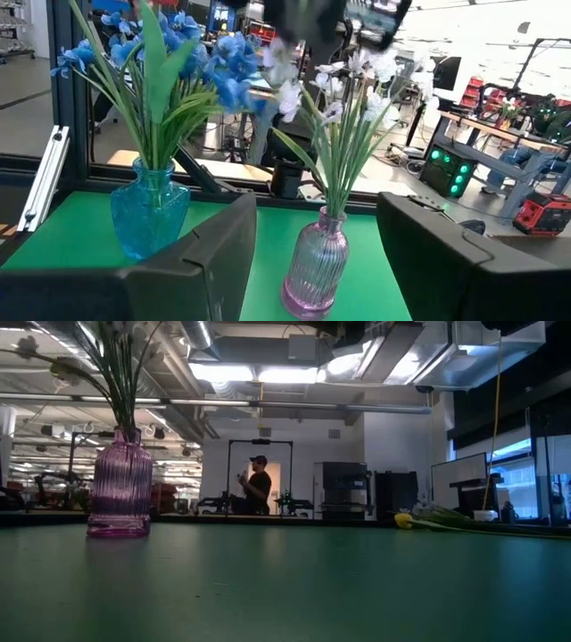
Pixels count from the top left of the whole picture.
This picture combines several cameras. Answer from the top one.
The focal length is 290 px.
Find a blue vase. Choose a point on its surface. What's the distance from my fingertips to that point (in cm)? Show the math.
Where the fingertips would meet: pixel (313, 208), depth ≈ 10.9 cm
Blue vase: pixel (149, 214), depth ≈ 32.3 cm
Forward = object depth − fingertip depth = 32.3 − 10.9 = 21.4 cm
Right of the fingertips ≈ -16.3 cm
Down from the fingertips ≈ 4.4 cm
Total distance = √(forward² + right² + down²) = √(21.4² + (-16.3)² + 4.4²) = 27.3 cm
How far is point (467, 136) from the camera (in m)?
3.59
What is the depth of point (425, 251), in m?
0.07
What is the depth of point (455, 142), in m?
3.40
